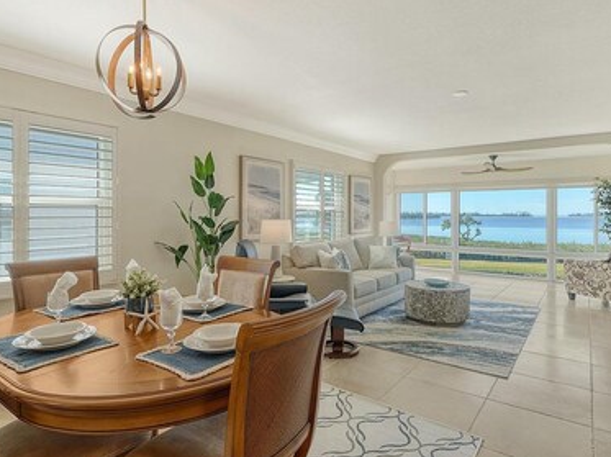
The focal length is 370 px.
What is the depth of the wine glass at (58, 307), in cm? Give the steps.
Edge pixels: (57, 290), (57, 321)
Actual span ~ 14.8 cm
Span in pixels = 321 - 290 = 31 px
Distance = focal length * actual span / span in pixels = 370 * 14.8 / 31 = 176.6 cm
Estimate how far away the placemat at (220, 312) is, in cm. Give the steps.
Edge pixels: (184, 318), (250, 308)
Actual span ~ 35.7 cm
Span in pixels = sqrt((250 - 184)**2 + (318 - 308)**2) = 67 px
Distance = focal length * actual span / span in pixels = 370 * 35.7 / 67 = 197.1 cm
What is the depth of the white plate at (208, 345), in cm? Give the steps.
Edge pixels: (181, 344), (236, 344)
Actual span ~ 20.6 cm
Span in pixels = 236 - 181 = 55 px
Distance = focal length * actual span / span in pixels = 370 * 20.6 / 55 = 138.6 cm
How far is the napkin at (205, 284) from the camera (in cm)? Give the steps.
Edge pixels: (206, 266), (204, 302)
Actual span ~ 19.1 cm
Span in pixels = sqrt((206 - 204)**2 + (302 - 266)**2) = 36 px
Distance = focal length * actual span / span in pixels = 370 * 19.1 / 36 = 196.3 cm
